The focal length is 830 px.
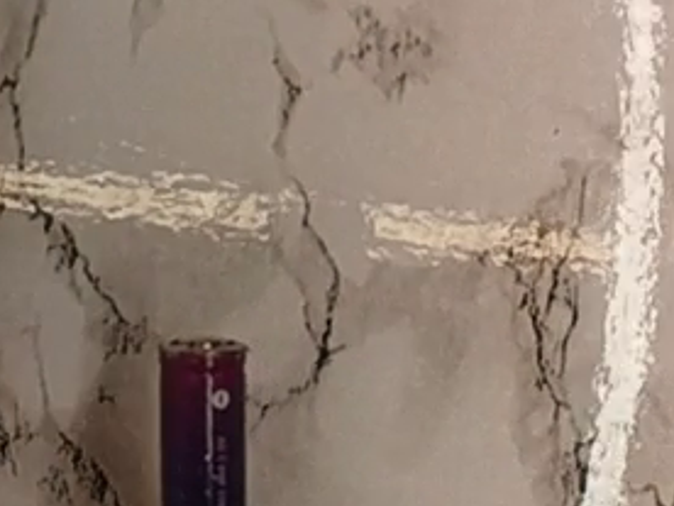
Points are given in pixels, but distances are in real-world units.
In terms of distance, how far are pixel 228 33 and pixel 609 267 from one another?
0.076 metres

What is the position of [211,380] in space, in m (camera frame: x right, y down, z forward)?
(-0.014, 0.014, 0.092)

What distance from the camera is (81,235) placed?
0.441 ft

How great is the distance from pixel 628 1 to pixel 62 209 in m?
0.106

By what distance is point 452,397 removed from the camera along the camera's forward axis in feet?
0.445

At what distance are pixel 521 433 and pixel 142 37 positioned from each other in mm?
93

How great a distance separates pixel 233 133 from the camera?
13.5 centimetres

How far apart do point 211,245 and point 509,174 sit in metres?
0.051

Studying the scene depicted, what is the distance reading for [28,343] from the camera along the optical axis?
0.440 ft

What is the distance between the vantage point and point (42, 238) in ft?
0.441

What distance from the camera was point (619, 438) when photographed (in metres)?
0.136

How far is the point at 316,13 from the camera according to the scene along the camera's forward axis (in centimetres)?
13.6

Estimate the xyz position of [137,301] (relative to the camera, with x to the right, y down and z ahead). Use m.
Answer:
(-0.033, 0.008, 0.135)

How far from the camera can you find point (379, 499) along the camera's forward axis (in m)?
0.135

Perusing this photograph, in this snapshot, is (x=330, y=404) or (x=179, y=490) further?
(x=330, y=404)

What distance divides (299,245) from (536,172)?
0.042 meters

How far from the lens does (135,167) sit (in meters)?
0.135

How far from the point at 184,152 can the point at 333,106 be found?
26 millimetres

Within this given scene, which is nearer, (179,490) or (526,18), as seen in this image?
(179,490)

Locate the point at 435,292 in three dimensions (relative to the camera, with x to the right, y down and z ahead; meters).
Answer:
(0.016, 0.007, 0.136)

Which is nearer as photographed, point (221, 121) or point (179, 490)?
point (179, 490)
